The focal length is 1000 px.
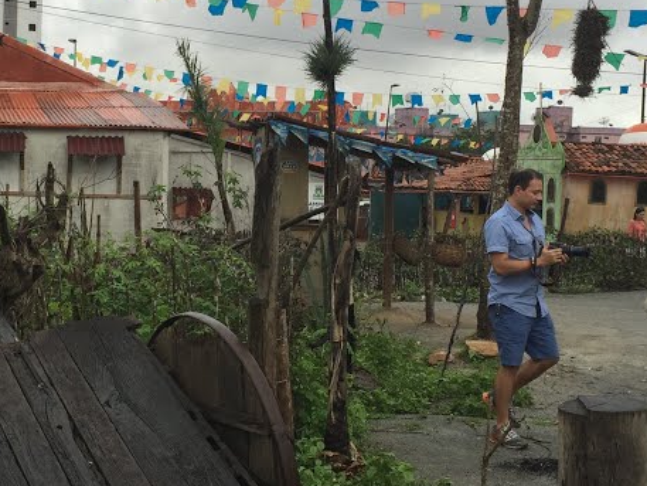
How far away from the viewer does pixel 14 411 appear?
3.38 m

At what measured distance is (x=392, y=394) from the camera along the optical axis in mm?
8261

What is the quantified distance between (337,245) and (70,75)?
17.3m

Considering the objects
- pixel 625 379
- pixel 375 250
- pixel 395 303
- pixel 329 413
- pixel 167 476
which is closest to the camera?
pixel 167 476

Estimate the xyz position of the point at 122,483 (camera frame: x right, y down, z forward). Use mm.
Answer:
(-645, 771, 3192)

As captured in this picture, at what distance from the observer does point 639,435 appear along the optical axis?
3500 millimetres

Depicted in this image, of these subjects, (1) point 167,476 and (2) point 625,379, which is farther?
(2) point 625,379

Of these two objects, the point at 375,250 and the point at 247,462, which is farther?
the point at 375,250

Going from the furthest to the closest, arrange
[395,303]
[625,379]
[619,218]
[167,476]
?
[619,218]
[395,303]
[625,379]
[167,476]

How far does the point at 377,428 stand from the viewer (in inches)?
289

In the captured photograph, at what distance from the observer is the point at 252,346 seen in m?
5.14

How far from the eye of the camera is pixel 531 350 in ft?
20.2

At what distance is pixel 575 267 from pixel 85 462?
18988mm

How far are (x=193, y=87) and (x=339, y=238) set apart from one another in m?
2.65

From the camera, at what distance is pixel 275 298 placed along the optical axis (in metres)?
5.21

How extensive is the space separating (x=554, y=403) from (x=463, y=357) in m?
1.93

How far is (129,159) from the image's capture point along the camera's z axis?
68.9 feet

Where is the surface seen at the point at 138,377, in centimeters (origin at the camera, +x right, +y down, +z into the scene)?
(-68, 50, 367)

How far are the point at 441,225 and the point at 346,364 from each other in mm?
26510

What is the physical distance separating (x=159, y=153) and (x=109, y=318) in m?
17.7

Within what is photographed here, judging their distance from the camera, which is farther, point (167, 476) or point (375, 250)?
point (375, 250)

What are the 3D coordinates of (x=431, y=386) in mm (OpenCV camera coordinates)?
(880, 1188, 8592)

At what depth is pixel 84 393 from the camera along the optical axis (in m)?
3.54
